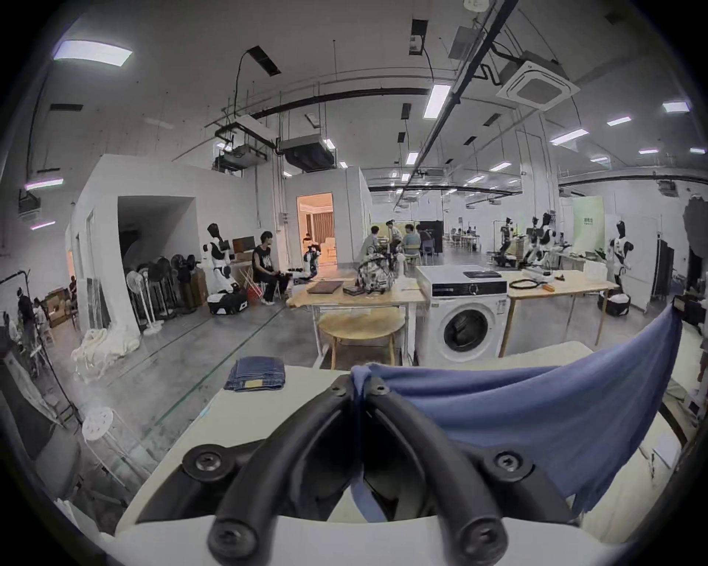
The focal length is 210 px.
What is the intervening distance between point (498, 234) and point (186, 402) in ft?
26.94

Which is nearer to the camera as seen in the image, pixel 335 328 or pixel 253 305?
pixel 335 328

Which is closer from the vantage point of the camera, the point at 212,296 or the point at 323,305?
the point at 323,305

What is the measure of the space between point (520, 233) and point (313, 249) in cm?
625.5

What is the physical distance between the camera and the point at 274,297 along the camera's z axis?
3.88 m

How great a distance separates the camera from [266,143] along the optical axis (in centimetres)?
419.1

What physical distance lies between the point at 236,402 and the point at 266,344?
165.8cm

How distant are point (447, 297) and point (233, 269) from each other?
162.24 inches

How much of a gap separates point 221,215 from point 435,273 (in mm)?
5058

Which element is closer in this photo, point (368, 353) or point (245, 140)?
point (368, 353)

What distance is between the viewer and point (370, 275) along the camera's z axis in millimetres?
1535

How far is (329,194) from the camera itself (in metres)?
5.86

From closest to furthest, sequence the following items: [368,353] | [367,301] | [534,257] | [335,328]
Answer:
1. [367,301]
2. [335,328]
3. [368,353]
4. [534,257]

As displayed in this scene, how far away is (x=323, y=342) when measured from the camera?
213.7 centimetres

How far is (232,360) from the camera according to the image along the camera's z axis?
1.91 m

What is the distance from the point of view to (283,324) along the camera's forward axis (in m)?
2.79

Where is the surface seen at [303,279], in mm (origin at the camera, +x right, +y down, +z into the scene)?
(-909, -72, 3665)

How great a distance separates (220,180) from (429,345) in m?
5.71

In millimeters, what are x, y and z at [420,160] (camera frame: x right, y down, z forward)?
(2329, -4320, 6325)

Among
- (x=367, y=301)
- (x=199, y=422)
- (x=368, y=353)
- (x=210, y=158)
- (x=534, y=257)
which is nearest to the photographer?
(x=199, y=422)

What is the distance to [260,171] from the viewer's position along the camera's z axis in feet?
16.82

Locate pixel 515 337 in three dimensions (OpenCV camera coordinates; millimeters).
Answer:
(1956, 655, 2017)

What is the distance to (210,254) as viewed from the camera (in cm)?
289.8
